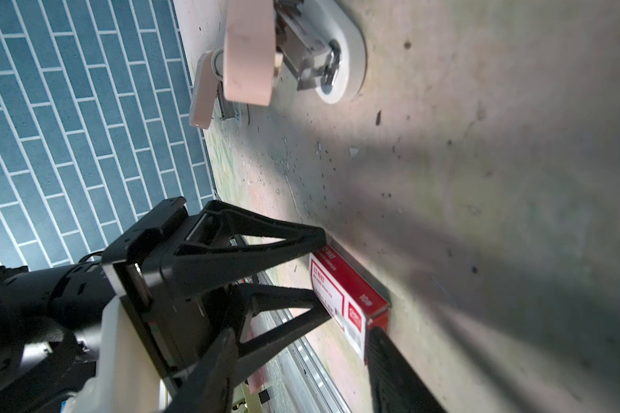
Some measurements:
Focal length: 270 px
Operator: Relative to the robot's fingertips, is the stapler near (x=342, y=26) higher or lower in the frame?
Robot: higher
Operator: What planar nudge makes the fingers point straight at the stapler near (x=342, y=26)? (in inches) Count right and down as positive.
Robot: [0.7, -3.7]
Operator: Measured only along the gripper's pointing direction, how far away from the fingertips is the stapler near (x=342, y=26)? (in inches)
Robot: 1.8
